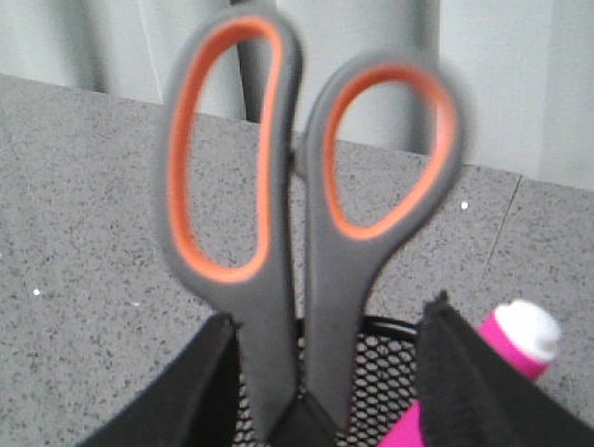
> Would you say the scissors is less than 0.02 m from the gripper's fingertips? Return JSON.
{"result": false}
